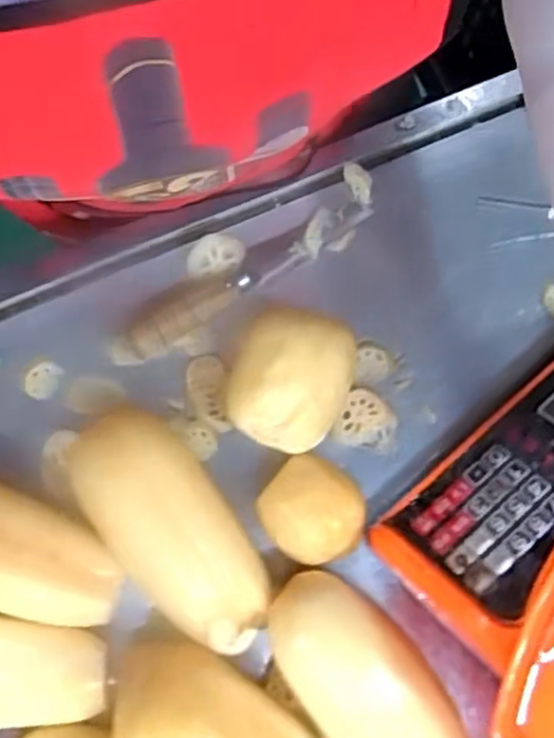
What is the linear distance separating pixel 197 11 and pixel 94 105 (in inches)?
1.91

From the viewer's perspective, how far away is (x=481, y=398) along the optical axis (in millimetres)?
559

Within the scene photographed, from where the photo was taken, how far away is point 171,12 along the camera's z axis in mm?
223

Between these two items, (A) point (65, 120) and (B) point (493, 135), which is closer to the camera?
(A) point (65, 120)

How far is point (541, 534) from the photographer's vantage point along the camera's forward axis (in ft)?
1.513

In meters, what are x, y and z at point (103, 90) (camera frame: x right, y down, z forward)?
(-0.060, -0.096, 0.238)

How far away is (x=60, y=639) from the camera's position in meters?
0.462

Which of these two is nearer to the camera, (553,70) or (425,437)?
(553,70)

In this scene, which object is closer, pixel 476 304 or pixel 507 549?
pixel 507 549

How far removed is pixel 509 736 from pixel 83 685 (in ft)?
0.793

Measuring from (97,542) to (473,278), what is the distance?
337 mm

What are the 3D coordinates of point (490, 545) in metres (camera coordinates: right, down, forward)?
(0.131, 0.107, 0.469)

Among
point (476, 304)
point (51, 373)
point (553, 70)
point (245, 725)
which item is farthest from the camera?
point (476, 304)

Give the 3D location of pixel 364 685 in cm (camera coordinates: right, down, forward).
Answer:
(5.0, 18.0, 44.5)

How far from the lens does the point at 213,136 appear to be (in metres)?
0.276

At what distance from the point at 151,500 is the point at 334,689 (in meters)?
0.152

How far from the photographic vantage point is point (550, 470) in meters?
0.479

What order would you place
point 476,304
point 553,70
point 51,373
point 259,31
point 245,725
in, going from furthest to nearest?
point 476,304 → point 51,373 → point 245,725 → point 553,70 → point 259,31

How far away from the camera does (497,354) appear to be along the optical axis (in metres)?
0.562

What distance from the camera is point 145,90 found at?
9.65 inches

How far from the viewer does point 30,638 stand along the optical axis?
458 millimetres

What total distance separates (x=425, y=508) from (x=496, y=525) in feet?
0.147

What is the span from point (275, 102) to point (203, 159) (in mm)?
41
